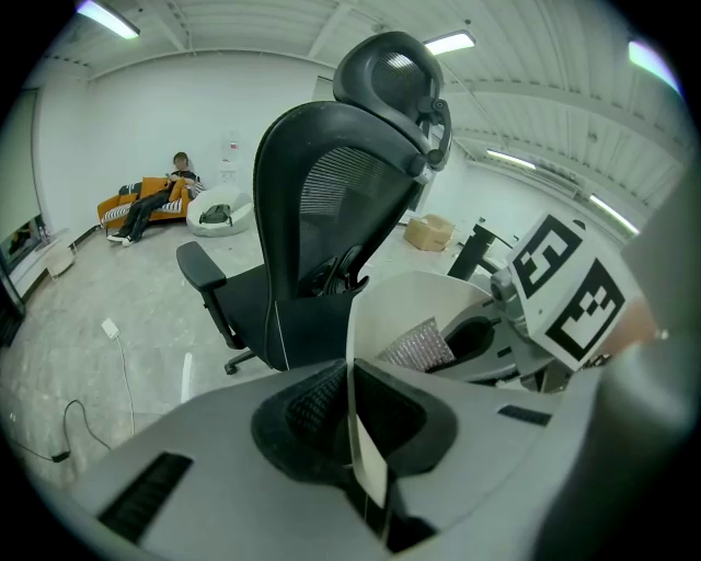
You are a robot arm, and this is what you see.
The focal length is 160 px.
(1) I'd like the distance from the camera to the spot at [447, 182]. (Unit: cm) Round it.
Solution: About 379 cm.
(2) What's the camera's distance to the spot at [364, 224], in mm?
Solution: About 395 mm.
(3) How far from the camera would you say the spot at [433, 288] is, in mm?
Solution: About 228 mm.
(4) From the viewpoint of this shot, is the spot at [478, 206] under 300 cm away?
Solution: No.
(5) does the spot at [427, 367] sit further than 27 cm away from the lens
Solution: No.
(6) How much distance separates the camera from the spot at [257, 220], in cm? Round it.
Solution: About 15 cm.
